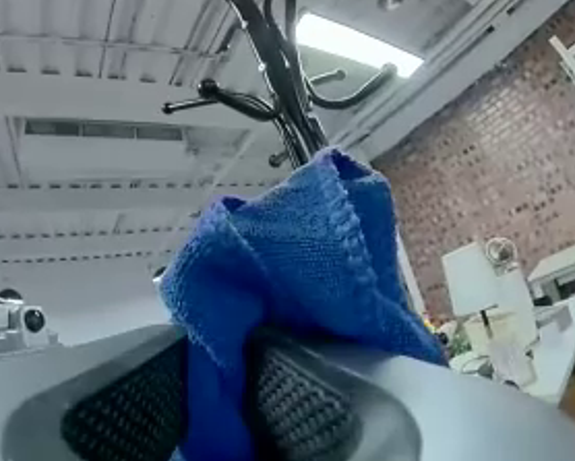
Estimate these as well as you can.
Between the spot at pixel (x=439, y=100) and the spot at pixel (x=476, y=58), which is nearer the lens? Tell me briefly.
That would be the spot at pixel (x=476, y=58).
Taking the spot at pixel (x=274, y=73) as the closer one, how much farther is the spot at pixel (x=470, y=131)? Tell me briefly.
Estimated 2.39 m.
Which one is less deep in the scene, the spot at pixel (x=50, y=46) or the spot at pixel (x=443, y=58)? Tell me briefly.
That's the spot at pixel (x=50, y=46).
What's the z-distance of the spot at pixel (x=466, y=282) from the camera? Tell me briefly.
Estimated at 0.87 m.
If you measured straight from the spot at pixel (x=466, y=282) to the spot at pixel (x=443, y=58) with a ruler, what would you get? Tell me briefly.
approx 2.47 m
